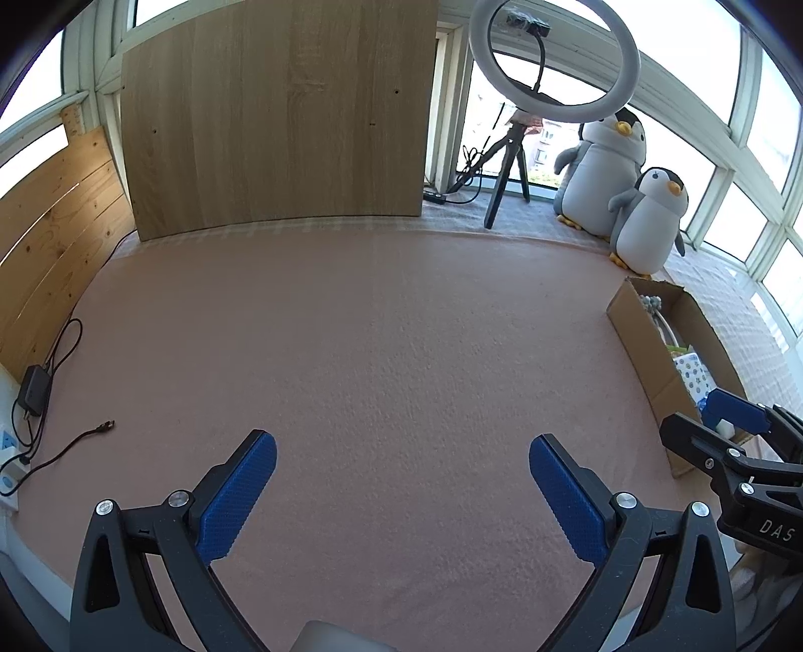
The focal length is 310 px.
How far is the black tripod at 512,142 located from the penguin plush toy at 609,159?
Estimated: 19.9 centimetres.
